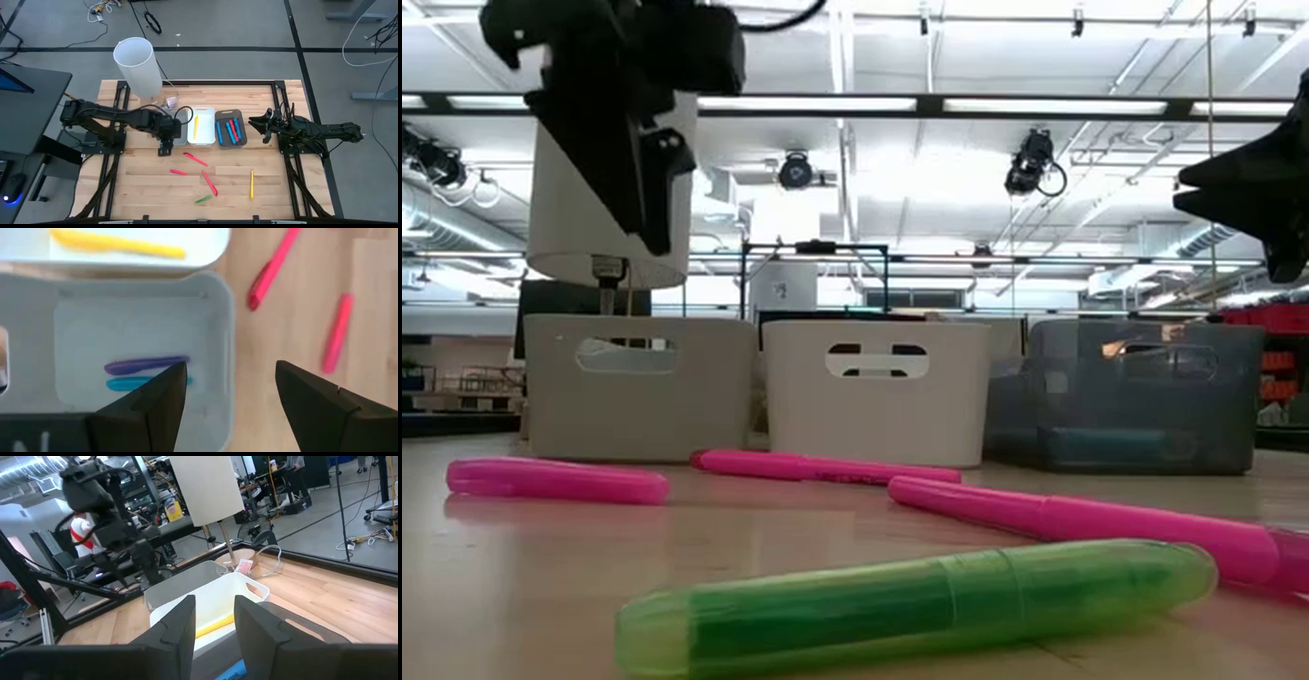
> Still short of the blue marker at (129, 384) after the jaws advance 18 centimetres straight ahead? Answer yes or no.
no
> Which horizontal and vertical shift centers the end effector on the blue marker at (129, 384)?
10.0 centimetres left and 7.2 centimetres down
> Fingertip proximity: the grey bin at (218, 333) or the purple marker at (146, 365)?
the grey bin
